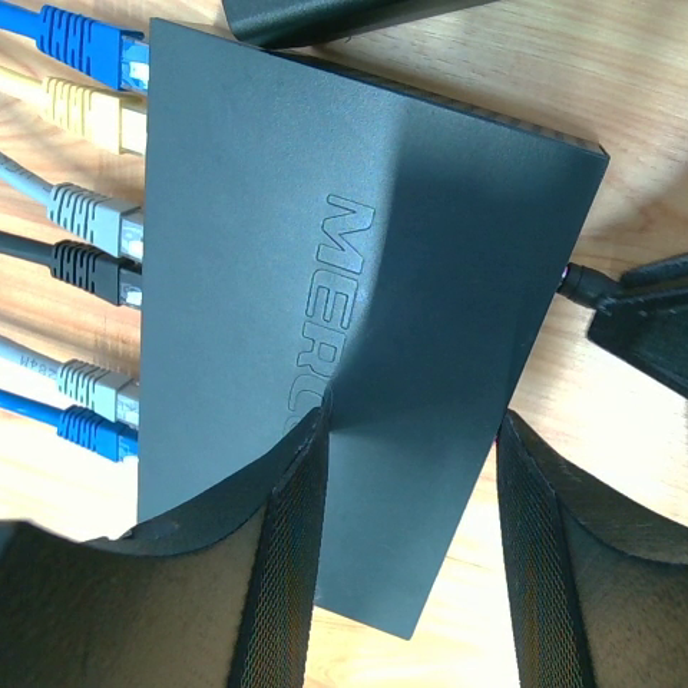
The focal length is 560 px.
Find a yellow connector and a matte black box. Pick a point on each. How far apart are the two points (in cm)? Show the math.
Yellow connector: pixel (109, 118), depth ≈ 13.4 cm
Matte black box: pixel (357, 237), depth ≈ 12.6 cm
Difference across the image ≈ 6.9 cm
Depth difference = 13.4 - 12.6 = 0.8 cm
Straight-line distance = √(difference across the image² + depth difference²) = √(6.9² + 0.8²) = 6.9 cm
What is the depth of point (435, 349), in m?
0.135
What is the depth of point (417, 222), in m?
0.122
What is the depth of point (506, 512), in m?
0.127
